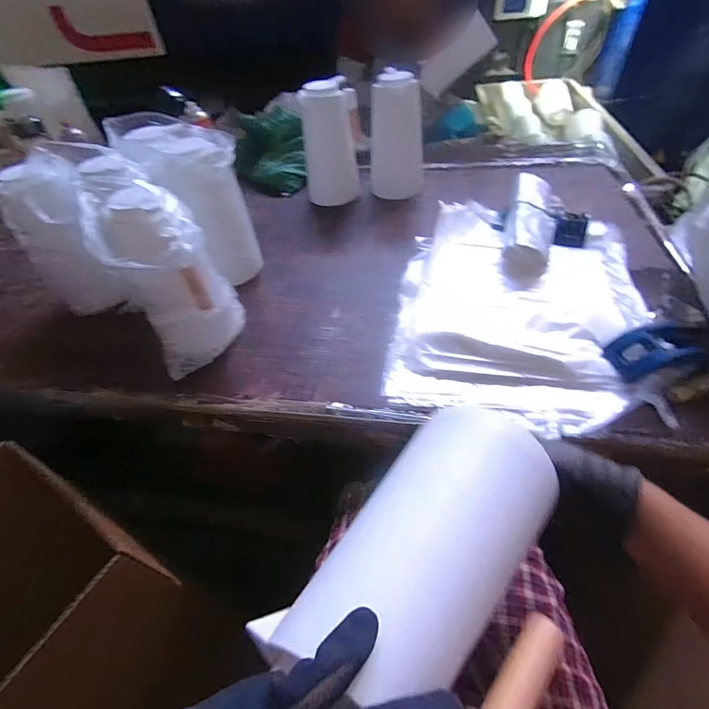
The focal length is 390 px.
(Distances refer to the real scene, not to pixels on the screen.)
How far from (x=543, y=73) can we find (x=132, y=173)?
2.315 meters

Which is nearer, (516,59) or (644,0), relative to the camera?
(644,0)

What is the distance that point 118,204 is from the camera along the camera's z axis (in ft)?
1.594

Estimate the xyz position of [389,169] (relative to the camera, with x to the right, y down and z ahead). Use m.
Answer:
(0.084, -0.446, 0.931)

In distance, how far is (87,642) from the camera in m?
0.506

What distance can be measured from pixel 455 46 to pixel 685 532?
1500 mm

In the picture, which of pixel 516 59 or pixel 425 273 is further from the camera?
pixel 516 59

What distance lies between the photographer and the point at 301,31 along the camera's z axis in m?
2.039

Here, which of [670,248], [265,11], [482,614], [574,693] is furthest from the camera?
[265,11]

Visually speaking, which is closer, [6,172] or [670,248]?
[6,172]

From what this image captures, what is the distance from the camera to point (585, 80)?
6.494 feet

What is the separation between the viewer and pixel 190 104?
0.875 meters

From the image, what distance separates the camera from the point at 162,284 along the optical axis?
52.1cm

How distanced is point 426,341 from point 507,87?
1777 millimetres

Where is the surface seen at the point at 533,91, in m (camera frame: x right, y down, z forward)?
(0.910, -1.337, 1.963)

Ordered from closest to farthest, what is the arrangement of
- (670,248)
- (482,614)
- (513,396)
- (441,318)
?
1. (482,614)
2. (513,396)
3. (441,318)
4. (670,248)

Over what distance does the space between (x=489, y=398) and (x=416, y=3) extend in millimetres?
1665

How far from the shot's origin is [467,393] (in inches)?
21.35

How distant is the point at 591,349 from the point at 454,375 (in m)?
0.206

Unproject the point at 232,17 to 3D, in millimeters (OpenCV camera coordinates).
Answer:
(-603, -1661, 1903)

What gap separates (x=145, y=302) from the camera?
560mm

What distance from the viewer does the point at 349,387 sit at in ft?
1.872

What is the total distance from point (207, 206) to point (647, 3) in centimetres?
211.5
